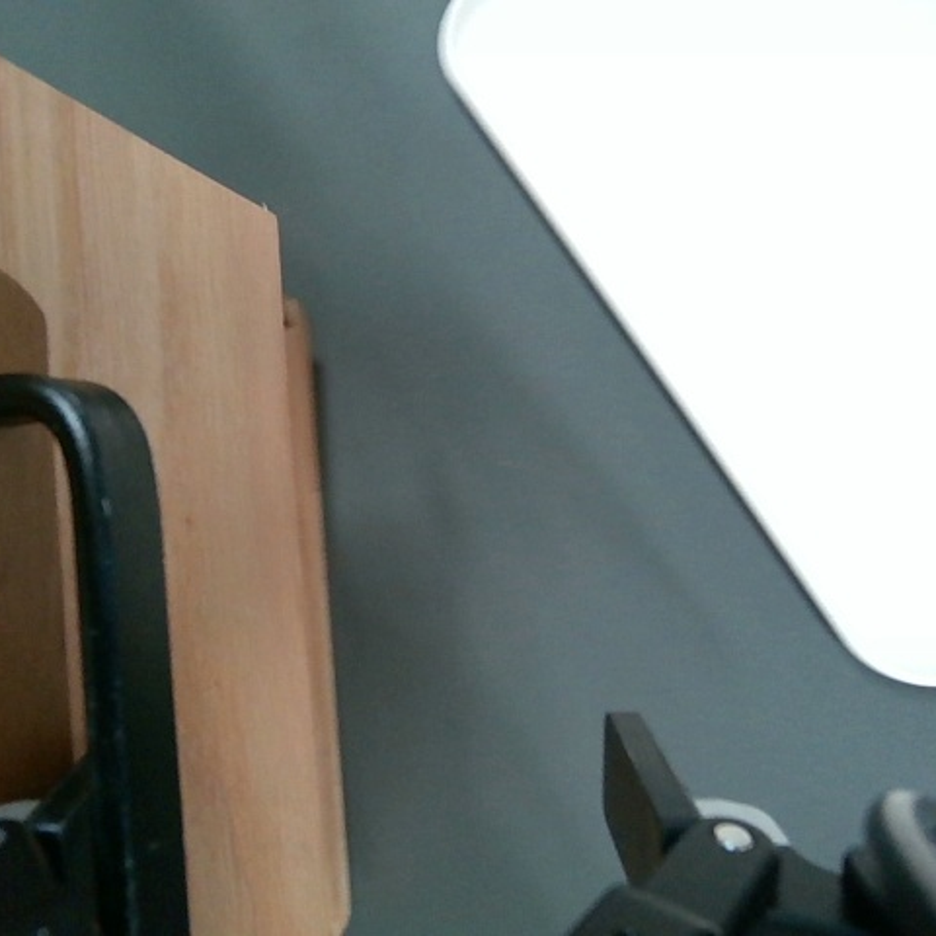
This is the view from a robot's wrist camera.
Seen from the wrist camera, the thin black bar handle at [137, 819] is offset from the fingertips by 1.3 inches left.
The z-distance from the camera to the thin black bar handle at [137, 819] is 4.4 inches.
